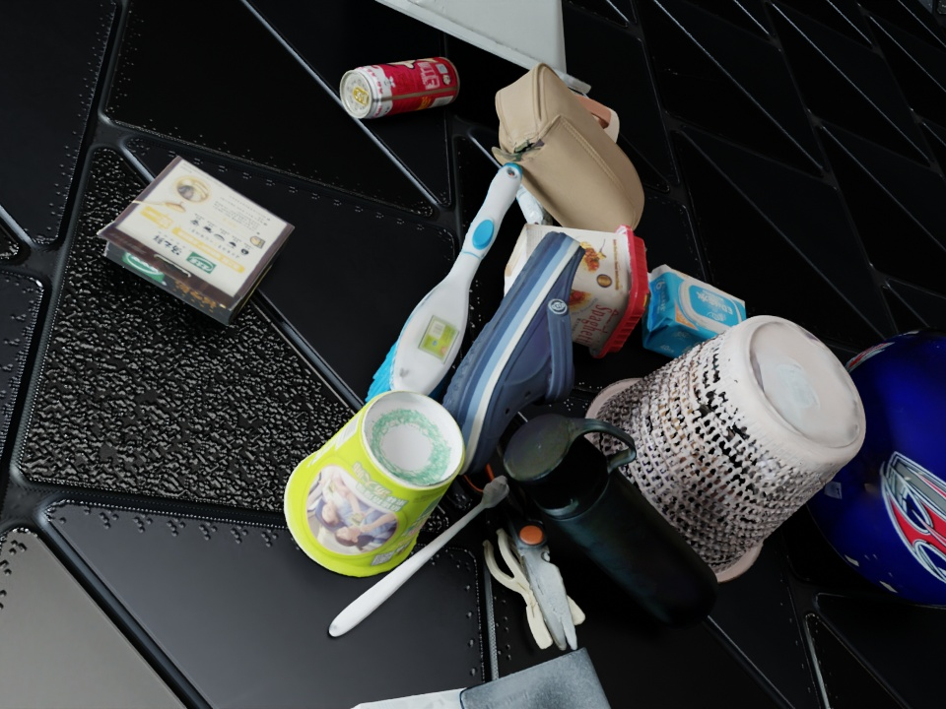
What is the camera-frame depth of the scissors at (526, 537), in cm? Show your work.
Opposite edges: (515, 432), (574, 650)
True size across the line of sight ≈ 18.0 cm
Size in the image = √((574 − 515)² + (650 − 432)²) = 226 px
Focal length ≈ 900 px
Distance from the camera = focal length × true size ÷ size in the image = 900 × 18.0 ÷ 226 = 71.7 cm
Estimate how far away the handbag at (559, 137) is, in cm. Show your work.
Opposite edges: (500, 89), (635, 228)
True size across the line of sight ≈ 21.0 cm
Size in the image = √((635 − 500)² + (228 − 89)²) = 194 px
Distance from the camera = focal length × true size ÷ size in the image = 900 × 21.0 ÷ 194 = 97.4 cm
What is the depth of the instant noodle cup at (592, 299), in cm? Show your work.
Opposite edges: (504, 290), (649, 290)
True size across the line of sight ≈ 14.7 cm
Size in the image = 649 − 504 = 145 px
Distance from the camera = focal length × true size ÷ size in the image = 900 × 14.7 ÷ 145 = 91.2 cm
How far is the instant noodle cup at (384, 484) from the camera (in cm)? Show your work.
Opposite edges: (303, 552), (454, 419)
True size across the line of sight ≈ 14.9 cm
Size in the image = √((454 − 303)² + (552 − 419)²) = 201 px
Distance from the camera = focal length × true size ÷ size in the image = 900 × 14.9 ÷ 201 = 66.7 cm
